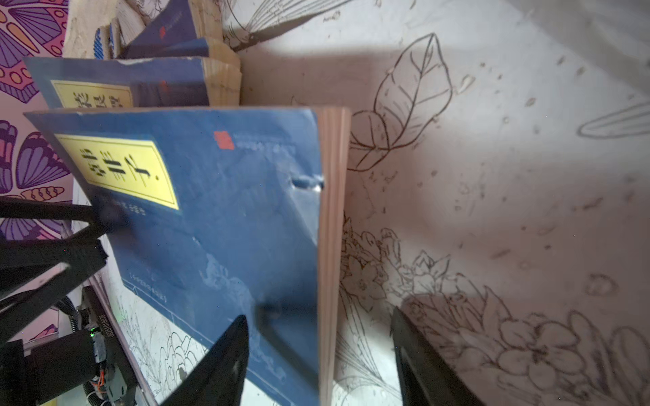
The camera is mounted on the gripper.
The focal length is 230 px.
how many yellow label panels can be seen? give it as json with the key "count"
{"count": 2}
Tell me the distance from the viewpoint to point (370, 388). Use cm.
10.8 cm
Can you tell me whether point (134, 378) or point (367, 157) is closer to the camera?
point (367, 157)
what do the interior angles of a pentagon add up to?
the interior angles of a pentagon add up to 540 degrees.
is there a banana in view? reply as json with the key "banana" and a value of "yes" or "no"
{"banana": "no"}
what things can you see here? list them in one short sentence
there are some blue books, a pale surface with leaf and flower line drawings, a purple and pink butterfly pattern, and black gripper parts.
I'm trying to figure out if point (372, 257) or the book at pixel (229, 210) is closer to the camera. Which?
the book at pixel (229, 210)
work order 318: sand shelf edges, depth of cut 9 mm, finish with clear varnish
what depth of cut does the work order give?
9 mm
